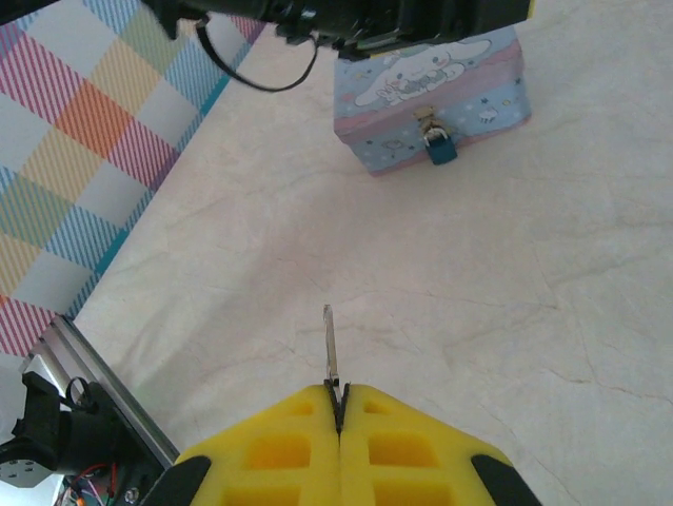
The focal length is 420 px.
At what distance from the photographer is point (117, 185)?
0.71 m

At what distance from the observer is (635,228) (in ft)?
0.99

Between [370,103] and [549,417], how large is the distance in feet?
0.99

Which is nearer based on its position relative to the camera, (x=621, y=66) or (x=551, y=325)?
(x=551, y=325)

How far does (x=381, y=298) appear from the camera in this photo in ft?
1.26

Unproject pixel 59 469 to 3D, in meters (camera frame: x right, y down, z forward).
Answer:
(-0.283, 0.221, 0.415)

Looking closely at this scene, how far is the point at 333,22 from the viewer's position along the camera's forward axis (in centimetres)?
22.6

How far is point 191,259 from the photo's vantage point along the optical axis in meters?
0.56

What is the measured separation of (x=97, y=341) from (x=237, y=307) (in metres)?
0.27

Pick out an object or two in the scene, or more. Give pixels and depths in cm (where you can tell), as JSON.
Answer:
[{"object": "tin", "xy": [463, 95], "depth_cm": 35.5}, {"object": "key", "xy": [331, 343]}, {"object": "padlock", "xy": [441, 148], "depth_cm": 39.8}]

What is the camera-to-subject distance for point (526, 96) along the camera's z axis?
1.202 ft

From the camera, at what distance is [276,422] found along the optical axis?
74mm

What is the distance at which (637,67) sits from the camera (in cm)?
35.6

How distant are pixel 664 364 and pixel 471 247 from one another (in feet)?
0.51

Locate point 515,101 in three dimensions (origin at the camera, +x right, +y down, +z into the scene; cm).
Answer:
(15.7, -13.3, 36.3)

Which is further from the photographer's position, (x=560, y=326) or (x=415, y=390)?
(x=415, y=390)

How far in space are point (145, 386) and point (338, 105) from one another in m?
0.40

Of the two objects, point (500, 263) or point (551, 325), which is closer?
point (551, 325)
